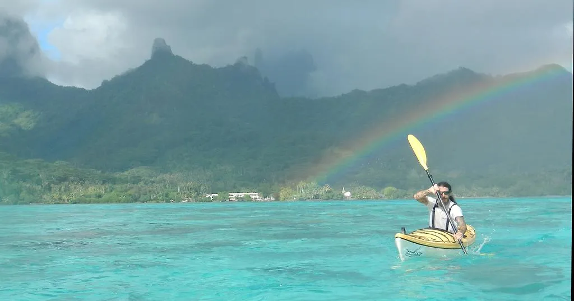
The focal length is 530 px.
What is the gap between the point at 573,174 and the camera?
11.4ft

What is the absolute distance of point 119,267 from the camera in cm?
1541

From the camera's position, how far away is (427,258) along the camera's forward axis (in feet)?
46.1

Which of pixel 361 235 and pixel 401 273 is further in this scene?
pixel 361 235

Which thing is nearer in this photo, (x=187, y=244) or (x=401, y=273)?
(x=401, y=273)

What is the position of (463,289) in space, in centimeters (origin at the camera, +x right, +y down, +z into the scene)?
(368, 290, 1104)

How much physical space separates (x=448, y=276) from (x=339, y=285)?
2.73 metres

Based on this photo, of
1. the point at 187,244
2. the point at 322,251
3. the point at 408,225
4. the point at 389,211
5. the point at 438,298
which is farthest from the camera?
the point at 389,211

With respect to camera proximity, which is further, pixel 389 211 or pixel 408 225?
pixel 389 211

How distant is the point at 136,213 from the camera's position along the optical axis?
6969cm

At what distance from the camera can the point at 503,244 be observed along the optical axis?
1961 centimetres

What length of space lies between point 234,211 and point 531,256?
56.1 metres

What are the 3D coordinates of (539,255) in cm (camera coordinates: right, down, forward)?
(785, 326, 1642)

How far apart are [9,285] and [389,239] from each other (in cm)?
1473

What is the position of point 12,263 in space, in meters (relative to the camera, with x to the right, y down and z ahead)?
(-8.68, 3.58, 16.70)

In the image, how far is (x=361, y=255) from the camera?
17.0 meters

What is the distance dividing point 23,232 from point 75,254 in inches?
619

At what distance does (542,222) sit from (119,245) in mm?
25004

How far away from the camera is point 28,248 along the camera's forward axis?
21.6 meters

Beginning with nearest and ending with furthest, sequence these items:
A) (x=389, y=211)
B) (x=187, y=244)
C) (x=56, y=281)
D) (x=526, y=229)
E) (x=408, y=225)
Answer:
1. (x=56, y=281)
2. (x=187, y=244)
3. (x=526, y=229)
4. (x=408, y=225)
5. (x=389, y=211)

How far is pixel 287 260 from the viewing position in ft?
53.2

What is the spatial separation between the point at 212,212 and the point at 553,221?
44.9 metres

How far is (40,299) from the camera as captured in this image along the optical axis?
35.8 feet
